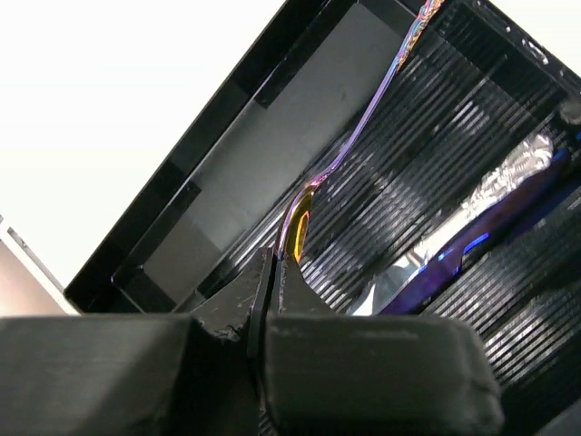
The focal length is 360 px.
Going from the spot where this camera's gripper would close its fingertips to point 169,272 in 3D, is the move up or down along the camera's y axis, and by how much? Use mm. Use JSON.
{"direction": "down", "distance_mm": 25}

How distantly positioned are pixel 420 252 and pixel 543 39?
160 millimetres

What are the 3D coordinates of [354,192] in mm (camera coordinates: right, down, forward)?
(46, -21, 258)

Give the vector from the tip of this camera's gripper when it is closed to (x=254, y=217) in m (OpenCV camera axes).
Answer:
(-0.021, -0.020, 0.125)

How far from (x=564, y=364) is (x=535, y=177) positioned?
13.0cm

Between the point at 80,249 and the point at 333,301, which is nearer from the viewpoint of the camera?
the point at 333,301

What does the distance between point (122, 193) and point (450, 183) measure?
0.842 feet

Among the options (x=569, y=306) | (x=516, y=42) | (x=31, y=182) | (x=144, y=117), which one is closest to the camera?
(x=516, y=42)

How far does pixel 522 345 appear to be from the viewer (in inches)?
9.67

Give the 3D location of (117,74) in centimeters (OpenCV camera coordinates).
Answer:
(-14.2, -12.0, 28.9)

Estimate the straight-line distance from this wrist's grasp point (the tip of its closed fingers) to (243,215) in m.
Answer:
0.132

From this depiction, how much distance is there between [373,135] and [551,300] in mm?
165

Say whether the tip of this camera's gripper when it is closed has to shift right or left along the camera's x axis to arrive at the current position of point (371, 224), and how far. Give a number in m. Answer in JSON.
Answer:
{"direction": "right", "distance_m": 0.065}

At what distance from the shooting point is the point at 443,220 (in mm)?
247

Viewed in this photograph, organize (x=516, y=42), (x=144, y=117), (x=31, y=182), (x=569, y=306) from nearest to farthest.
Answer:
(x=516, y=42)
(x=569, y=306)
(x=144, y=117)
(x=31, y=182)

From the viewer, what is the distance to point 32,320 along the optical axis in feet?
0.113

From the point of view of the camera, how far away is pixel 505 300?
245mm

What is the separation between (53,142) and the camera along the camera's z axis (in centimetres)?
30.5

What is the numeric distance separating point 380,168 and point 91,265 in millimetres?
224

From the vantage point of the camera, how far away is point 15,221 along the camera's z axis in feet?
1.045

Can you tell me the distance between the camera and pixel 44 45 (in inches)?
11.78

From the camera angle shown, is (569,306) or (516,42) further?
(569,306)

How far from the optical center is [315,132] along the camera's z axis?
261mm

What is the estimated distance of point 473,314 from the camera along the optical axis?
250 millimetres

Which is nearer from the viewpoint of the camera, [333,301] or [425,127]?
[425,127]

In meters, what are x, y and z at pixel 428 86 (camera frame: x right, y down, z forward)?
(0.095, -0.092, 0.243)

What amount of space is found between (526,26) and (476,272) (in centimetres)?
16.6
